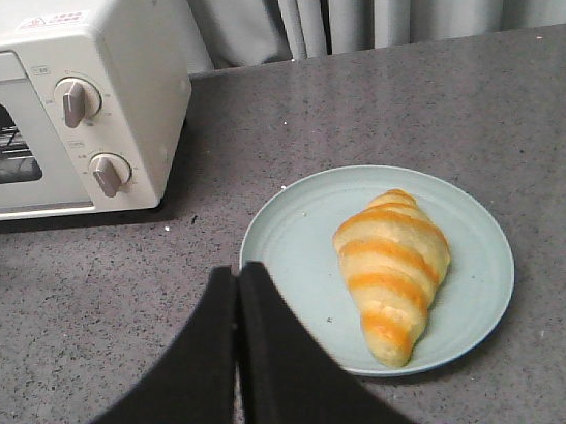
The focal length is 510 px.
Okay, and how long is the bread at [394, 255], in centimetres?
11.2 centimetres or so.
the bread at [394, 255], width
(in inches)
My estimate is 3.1 inches.
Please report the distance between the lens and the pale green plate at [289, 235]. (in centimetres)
Approximately 44.4 centimetres.
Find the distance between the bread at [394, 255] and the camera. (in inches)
Looks like 14.1 inches.
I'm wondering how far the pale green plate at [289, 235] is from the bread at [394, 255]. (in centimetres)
Close to 10.9 centimetres.
